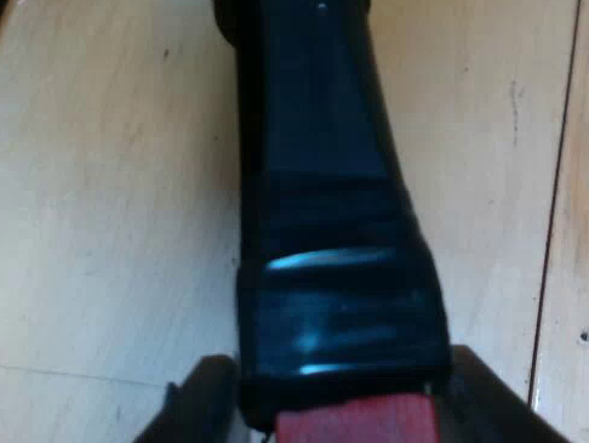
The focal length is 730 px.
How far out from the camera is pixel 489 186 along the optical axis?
297 mm

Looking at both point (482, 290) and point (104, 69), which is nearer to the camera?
point (482, 290)

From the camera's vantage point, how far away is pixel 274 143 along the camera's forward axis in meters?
0.109

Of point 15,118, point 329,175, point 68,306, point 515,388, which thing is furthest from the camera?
point 15,118

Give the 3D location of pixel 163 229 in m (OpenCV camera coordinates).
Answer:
(-0.054, 0.004, 0.301)

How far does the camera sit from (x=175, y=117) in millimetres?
321

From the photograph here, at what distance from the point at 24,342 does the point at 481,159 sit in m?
0.195

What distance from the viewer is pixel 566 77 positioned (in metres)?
0.313

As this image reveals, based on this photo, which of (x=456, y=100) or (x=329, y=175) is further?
(x=456, y=100)

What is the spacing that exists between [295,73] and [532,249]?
0.647 feet

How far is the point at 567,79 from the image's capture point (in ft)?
1.025

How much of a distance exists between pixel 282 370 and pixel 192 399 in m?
0.014

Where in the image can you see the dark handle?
(318, 181)

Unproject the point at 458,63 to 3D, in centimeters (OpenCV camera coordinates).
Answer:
(7.1, -6.8, 32.0)

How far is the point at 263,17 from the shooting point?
0.390 feet

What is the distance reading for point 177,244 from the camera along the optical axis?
0.298 meters

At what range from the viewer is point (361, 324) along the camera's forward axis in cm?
9.8

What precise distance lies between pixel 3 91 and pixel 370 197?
0.899 ft
